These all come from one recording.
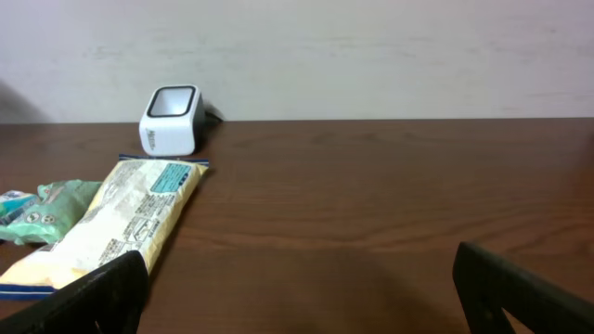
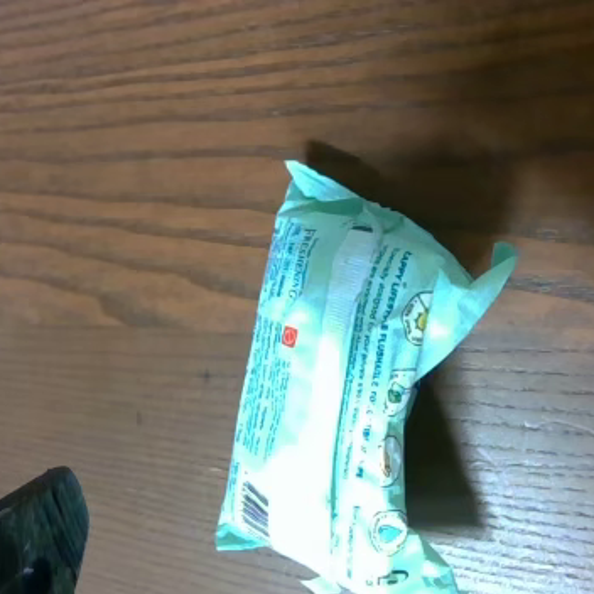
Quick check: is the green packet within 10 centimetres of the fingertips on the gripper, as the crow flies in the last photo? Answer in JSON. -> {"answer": true}
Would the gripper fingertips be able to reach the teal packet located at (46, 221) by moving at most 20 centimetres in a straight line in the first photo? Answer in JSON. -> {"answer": false}
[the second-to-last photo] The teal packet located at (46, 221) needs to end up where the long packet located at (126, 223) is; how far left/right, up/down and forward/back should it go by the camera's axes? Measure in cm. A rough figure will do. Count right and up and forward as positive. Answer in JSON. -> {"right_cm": 9, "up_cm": 0, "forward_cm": 0}
